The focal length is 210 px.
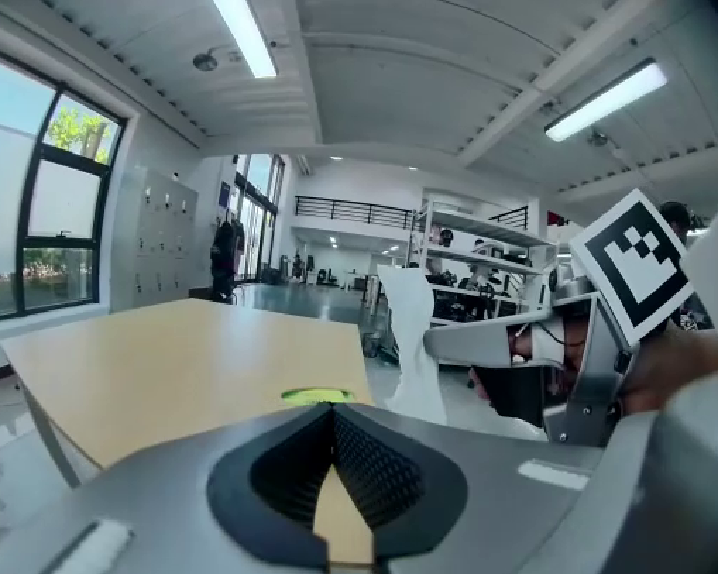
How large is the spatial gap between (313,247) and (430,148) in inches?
128.60

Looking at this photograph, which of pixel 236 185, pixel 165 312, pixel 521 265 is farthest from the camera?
pixel 236 185

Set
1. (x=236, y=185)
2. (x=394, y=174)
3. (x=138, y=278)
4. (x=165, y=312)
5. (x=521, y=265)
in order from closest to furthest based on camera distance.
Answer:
(x=165, y=312)
(x=138, y=278)
(x=521, y=265)
(x=236, y=185)
(x=394, y=174)

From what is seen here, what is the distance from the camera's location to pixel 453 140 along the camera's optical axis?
2.321m

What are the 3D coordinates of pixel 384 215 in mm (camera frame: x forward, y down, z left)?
(4647, -1592, -574)

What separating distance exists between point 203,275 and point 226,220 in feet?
3.549

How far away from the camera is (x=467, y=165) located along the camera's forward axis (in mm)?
2566

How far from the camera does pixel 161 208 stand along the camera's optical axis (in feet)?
5.189

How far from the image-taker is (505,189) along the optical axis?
2729 mm

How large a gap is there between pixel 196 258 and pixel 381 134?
127.56 inches

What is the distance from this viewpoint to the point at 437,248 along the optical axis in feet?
7.260

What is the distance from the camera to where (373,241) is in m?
4.913

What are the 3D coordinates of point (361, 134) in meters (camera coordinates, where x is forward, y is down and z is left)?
(2.479, -1.975, -0.078)

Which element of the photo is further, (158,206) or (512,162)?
(512,162)

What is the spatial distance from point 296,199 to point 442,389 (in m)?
4.597

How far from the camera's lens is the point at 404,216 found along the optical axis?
183.99 inches

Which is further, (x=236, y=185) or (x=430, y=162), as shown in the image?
(x=236, y=185)

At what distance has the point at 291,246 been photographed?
16.011 feet

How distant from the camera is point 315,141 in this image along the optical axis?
2.442 metres

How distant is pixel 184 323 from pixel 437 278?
8.069 feet

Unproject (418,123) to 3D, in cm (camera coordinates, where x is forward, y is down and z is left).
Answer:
(212.7, -187.0, -71.3)

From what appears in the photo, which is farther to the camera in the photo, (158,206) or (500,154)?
(500,154)

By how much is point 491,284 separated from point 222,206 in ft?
14.371
